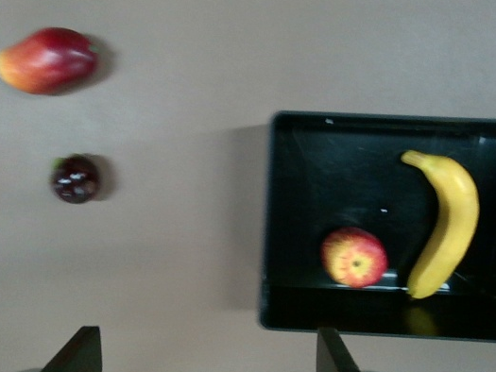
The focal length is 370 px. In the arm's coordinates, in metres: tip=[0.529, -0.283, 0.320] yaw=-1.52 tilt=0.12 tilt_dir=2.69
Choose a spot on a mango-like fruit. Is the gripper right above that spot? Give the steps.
Mango-like fruit: pixel (55, 58)
Where the gripper would land: (238, 208)
Offset right in the picture ≈ -0.200 m
Offset up in the picture ≈ 0.186 m
Picture right, in the arm's axes = (cos(yaw), sin(yaw)) = (cos(-1.52), sin(-1.52)) = (0.051, -0.999)
Picture up, in the arm's axes = (-sin(yaw), cos(yaw)) = (0.999, 0.051)
Move = offset right × picture right + offset up × picture up = -0.200 × (0.051, -0.999) + 0.186 × (0.999, 0.051) = (0.176, 0.209) m
Target = tip + move = (0.529, -0.283) + (0.176, 0.209) = (0.705, -0.074) m
Length of the move = √(0.176² + 0.209²) = 0.273 m
Lined up (within 0.02 m)? 0.273 ≥ 0.02, so no
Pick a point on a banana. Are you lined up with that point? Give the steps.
Banana: pixel (452, 181)
Where the gripper would land: (238, 208)
Offset right in the picture ≈ 0.256 m
Offset up in the picture ≈ 0.036 m
Picture right, in the arm's axes = (cos(yaw), sin(yaw)) = (cos(-1.52), sin(-1.52)) = (0.051, -0.999)
Picture up, in the arm's axes = (-sin(yaw), cos(yaw)) = (0.999, 0.051)
Move = offset right × picture right + offset up × picture up = 0.256 × (0.051, -0.999) + 0.036 × (0.999, 0.051) = (0.049, -0.254) m
Target = tip + move = (0.529, -0.283) + (0.049, -0.254) = (0.578, -0.537) m
Length of the move = √(0.049² + (-0.254)²) = 0.259 m
Lined up (within 0.02 m)? 0.259 ≥ 0.02, so no
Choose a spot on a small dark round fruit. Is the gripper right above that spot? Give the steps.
Small dark round fruit: pixel (76, 178)
Where the gripper would land: (238, 208)
Offset right in the picture ≈ -0.193 m
Offset up in the picture ≈ 0.049 m
Picture right, in the arm's axes = (cos(yaw), sin(yaw)) = (cos(-1.52), sin(-1.52)) = (0.051, -0.999)
Picture up, in the arm's axes = (-sin(yaw), cos(yaw)) = (0.999, 0.051)
Move = offset right × picture right + offset up × picture up = -0.193 × (0.051, -0.999) + 0.049 × (0.999, 0.051) = (0.039, 0.195) m
Target = tip + move = (0.529, -0.283) + (0.039, 0.195) = (0.568, -0.088) m
Length of the move = √(0.039² + 0.195²) = 0.199 m
Lined up (within 0.02 m)? 0.199 ≥ 0.02, so no
